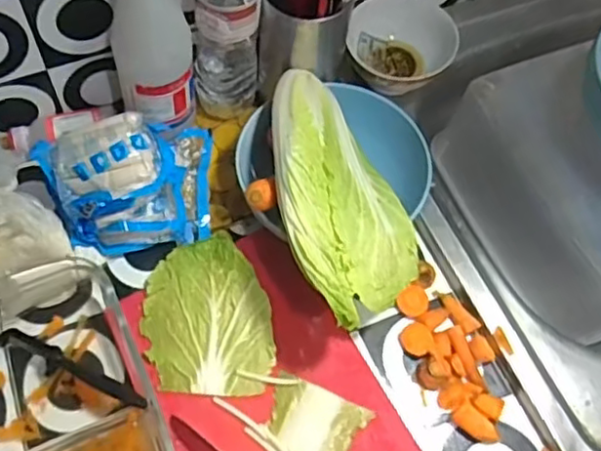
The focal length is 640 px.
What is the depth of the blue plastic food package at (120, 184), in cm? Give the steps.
Endpoints: (28, 156), (211, 156)
True span ≈ 17.2 cm
Span in pixels = 211 - 28 = 183 px
Depth = focal length · true span / span in pixels = 640 · 17.2 / 183 = 60.2 cm
